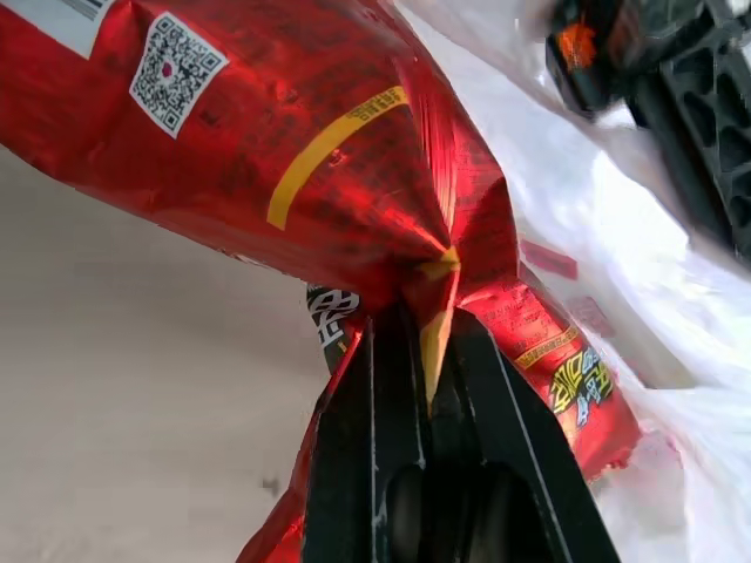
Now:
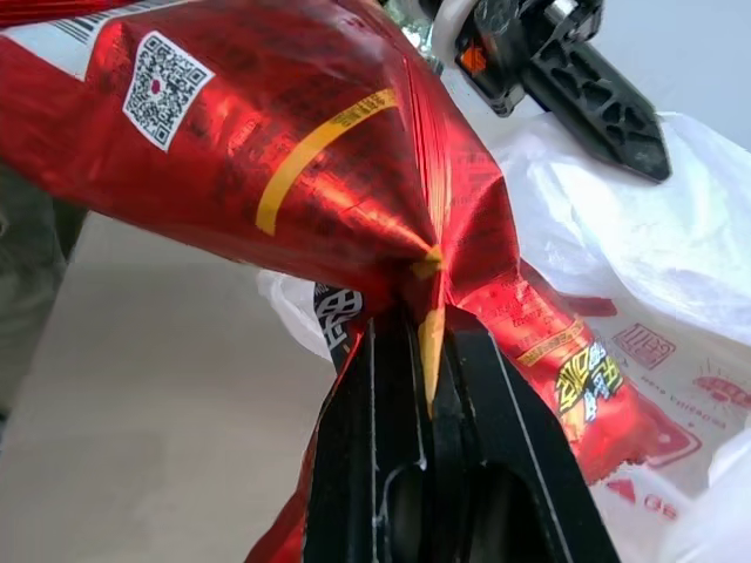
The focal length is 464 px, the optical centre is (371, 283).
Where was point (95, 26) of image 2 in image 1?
moved
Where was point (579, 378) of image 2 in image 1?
moved
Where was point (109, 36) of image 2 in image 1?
moved
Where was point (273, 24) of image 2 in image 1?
moved
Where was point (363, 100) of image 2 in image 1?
moved
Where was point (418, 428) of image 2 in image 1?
on the gripper
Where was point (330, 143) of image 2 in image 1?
moved
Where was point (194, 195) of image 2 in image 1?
on the gripper
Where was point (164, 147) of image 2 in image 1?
moved
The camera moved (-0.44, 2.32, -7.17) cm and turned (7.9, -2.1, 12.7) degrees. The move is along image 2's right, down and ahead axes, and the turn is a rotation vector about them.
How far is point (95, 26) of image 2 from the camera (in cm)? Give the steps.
Same point in image 1: it moved, so can't triangulate
Depth ≈ 9.1 cm
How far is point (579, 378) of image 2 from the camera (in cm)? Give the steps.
Same point in image 1: it moved, so can't triangulate
Depth ≈ 11.2 cm
